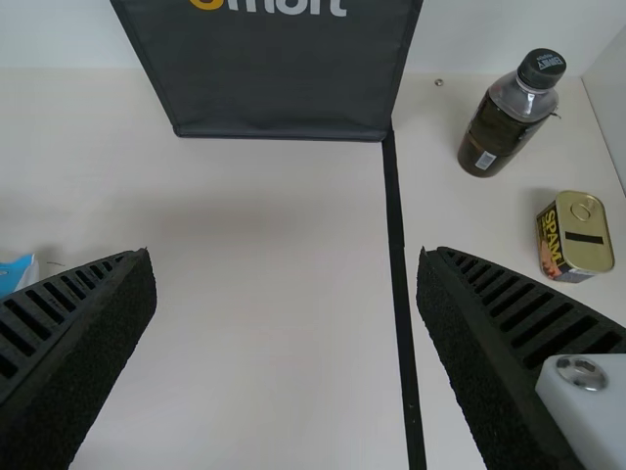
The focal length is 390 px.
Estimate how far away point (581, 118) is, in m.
0.568
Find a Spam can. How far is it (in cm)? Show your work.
Location: (572, 227)
Endpoints: (563, 192), (581, 281)
Size in the image = sqrt((581 - 563)^2 + (281 - 192)^2) = 91 px
Actual size: about 10.6 cm
Depth = focal length * actual size / size in the image = 390 * 10.6 / 91 = 45.4 cm
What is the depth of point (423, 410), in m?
0.395
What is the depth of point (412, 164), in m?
0.526
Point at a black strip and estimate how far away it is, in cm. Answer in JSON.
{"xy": [389, 161], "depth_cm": 52.7}
